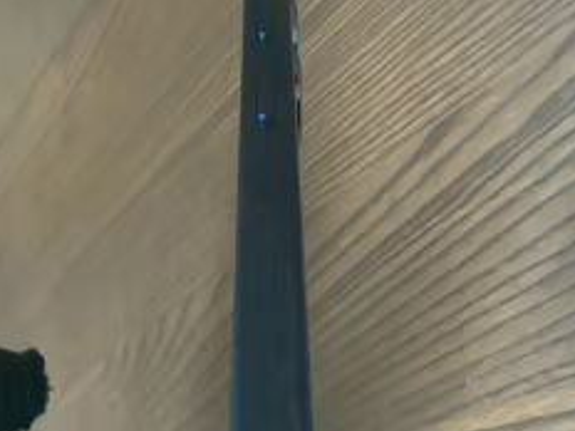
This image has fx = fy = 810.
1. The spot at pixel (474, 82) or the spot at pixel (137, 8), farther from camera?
the spot at pixel (137, 8)
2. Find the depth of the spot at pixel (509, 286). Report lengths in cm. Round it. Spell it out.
thirty-two centimetres
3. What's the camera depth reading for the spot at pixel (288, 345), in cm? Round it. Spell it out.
eight centimetres
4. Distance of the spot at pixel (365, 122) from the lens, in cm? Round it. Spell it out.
thirty-nine centimetres
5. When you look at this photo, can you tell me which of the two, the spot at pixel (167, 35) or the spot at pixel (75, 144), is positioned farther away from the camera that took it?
the spot at pixel (75, 144)
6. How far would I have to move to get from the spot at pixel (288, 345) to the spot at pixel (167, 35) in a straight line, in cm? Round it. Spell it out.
forty-eight centimetres
